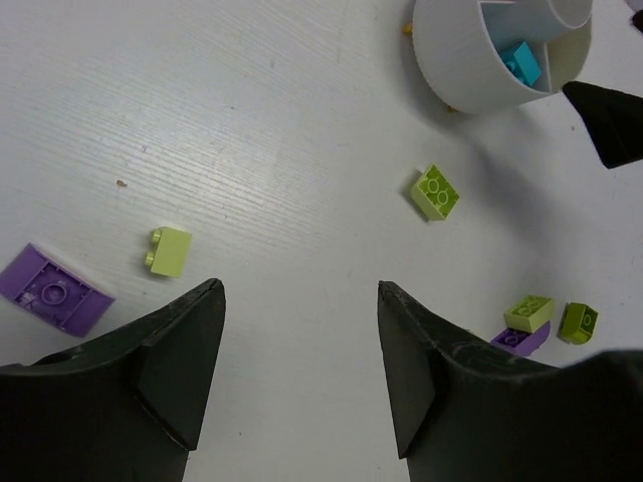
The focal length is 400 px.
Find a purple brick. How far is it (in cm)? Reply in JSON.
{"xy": [34, 281], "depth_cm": 23.9}
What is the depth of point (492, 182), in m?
0.438
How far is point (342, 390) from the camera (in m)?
0.359
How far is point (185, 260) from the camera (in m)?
0.296
